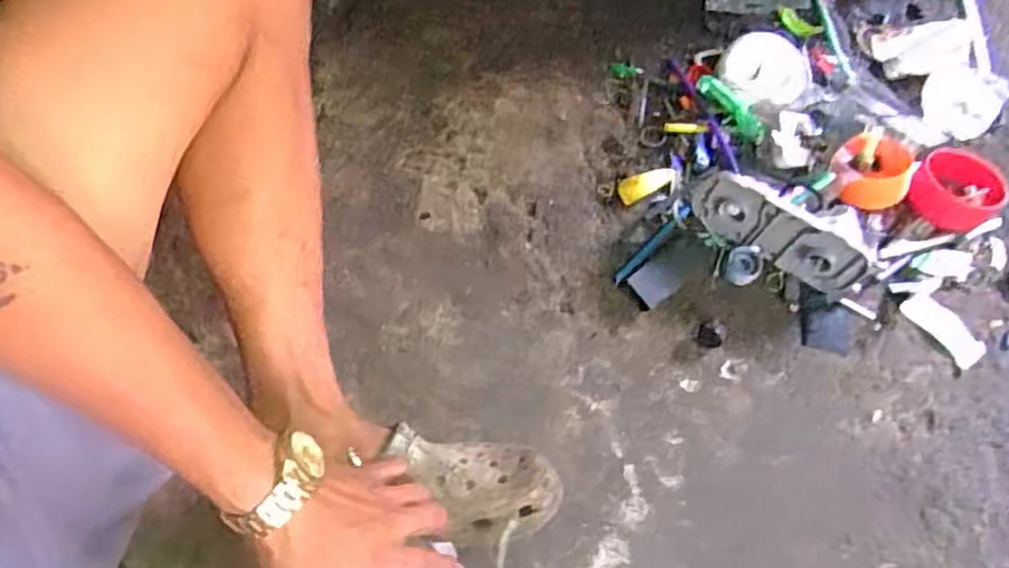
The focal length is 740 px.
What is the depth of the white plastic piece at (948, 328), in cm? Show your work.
Edge pixels: (909, 297), (977, 361)
Real size: about 9.5 cm
Apparent size = sqrt((977 - 909)^2 + (361 - 297)^2) = 93 px
Depth = focal length * real size / apparent size = 740 * 9.5 / 93 = 75.6 cm
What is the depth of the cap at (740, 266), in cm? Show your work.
Edge pixels: (723, 266), (763, 266)
Real size: about 4.1 cm
Apparent size = 763 - 723 = 40 px
Depth = focal length * real size / apparent size = 740 * 4.1 / 40 = 75.8 cm
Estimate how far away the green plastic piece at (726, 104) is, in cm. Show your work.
Edge pixels: (703, 75), (761, 140)
Real size: about 9.6 cm
Apparent size = sqrt((761 - 703)^2 + (140 - 75)^2) = 87 px
Depth = focal length * real size / apparent size = 740 * 9.6 / 87 = 81.7 cm
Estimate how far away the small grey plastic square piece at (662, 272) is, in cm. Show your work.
Edge pixels: (632, 295), (695, 238)
Real size: about 8.6 cm
Apparent size = sqrt((695 - 632)^2 + (295 - 238)^2) = 85 px
Depth = focal length * real size / apparent size = 740 * 8.6 / 85 = 74.9 cm
